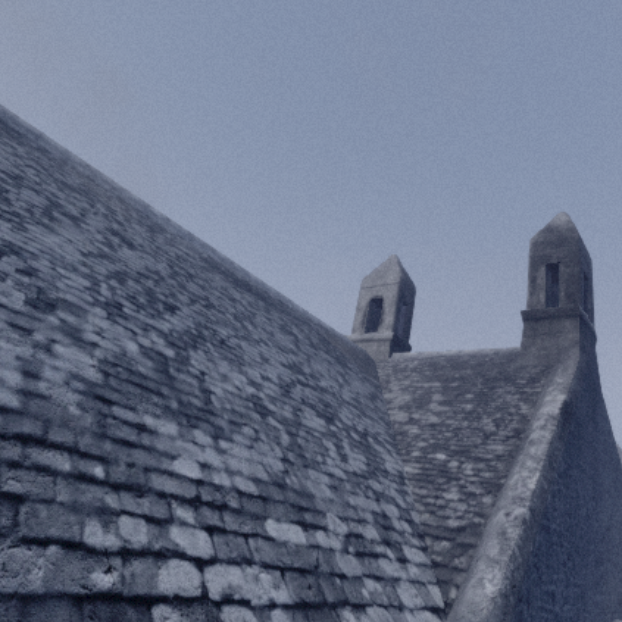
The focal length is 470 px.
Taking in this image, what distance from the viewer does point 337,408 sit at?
852cm

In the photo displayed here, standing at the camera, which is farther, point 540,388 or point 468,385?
point 468,385

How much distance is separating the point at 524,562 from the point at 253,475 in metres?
3.66

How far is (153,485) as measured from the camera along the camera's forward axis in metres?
3.65

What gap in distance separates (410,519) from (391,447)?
217cm

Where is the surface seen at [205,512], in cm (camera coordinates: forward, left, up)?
(384, 85, -163)

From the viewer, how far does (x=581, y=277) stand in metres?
12.0

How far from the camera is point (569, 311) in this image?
11.4m

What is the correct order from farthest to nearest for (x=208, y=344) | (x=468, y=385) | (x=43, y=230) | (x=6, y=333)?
1. (x=468, y=385)
2. (x=208, y=344)
3. (x=43, y=230)
4. (x=6, y=333)

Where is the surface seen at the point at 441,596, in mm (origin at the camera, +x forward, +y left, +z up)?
(5774, -1592, -3461)

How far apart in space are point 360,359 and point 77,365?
34.2 ft

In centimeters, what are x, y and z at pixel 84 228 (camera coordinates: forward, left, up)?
(668, 322, 117)

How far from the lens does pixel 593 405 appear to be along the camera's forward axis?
11015 millimetres

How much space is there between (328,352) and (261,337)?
11.0ft

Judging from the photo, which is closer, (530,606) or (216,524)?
(216,524)

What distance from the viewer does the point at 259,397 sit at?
20.9 feet

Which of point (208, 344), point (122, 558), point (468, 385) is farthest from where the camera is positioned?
point (468, 385)

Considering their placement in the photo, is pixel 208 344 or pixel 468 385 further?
pixel 468 385

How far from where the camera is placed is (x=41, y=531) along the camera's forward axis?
272 cm

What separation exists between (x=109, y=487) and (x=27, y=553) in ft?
2.53

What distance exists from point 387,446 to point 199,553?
600 centimetres

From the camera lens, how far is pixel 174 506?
3.64 meters

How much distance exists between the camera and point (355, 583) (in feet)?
15.2
